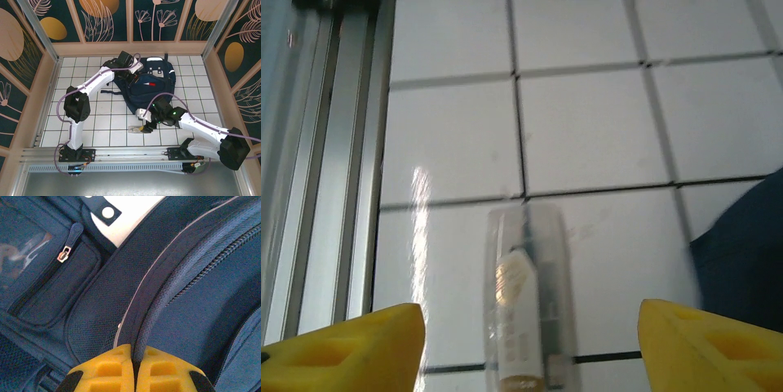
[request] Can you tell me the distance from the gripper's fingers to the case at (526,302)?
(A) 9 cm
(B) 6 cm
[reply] (A)
